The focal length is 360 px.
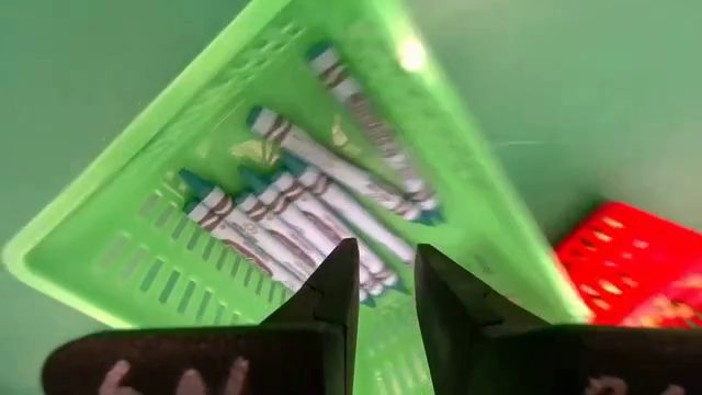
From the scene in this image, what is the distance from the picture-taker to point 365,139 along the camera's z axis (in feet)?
0.501

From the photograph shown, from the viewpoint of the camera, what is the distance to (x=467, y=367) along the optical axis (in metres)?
0.069

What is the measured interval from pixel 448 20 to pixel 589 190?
114 mm

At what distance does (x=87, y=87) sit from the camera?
137 mm

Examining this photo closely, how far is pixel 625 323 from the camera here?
0.138 meters

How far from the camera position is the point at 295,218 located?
165 mm

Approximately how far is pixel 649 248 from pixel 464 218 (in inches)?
2.94

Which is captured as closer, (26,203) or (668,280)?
(668,280)

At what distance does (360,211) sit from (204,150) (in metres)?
0.073

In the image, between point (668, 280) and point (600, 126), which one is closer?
point (668, 280)

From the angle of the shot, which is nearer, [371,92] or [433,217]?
[371,92]

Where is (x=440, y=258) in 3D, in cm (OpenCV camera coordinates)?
(2.2, 1.5, 9.2)

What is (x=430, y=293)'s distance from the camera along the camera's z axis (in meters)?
0.088

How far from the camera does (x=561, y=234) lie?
0.190 m

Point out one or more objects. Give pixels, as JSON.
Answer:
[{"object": "green tray", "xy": [133, 252]}]

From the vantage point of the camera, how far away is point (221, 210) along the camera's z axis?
0.161m

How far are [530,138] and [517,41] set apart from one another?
4.4 cm

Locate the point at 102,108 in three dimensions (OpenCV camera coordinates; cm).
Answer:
(-10.1, -3.7, 14.2)
